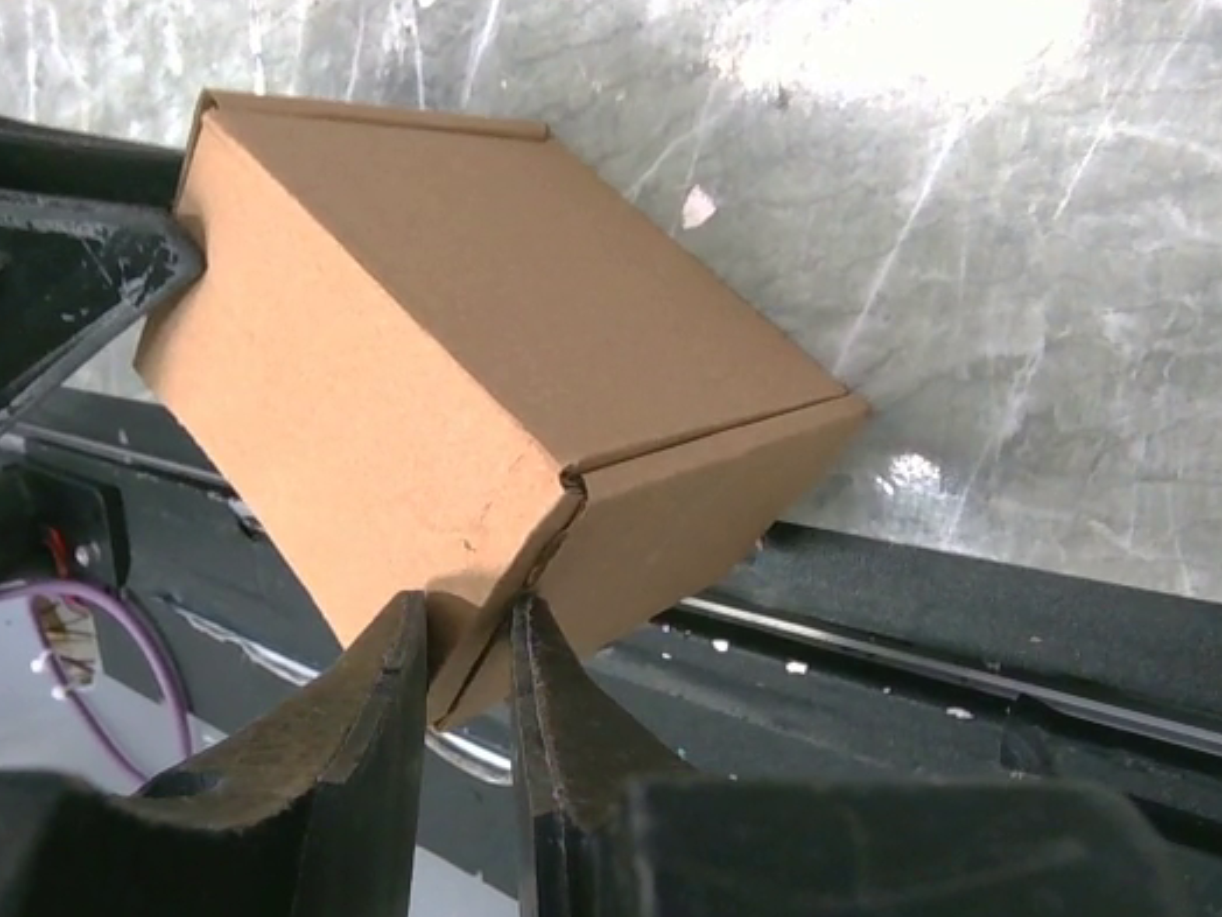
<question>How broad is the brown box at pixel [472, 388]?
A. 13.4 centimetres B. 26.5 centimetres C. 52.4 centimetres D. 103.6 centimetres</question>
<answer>A. 13.4 centimetres</answer>
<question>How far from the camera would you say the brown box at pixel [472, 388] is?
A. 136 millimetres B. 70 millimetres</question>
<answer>A. 136 millimetres</answer>
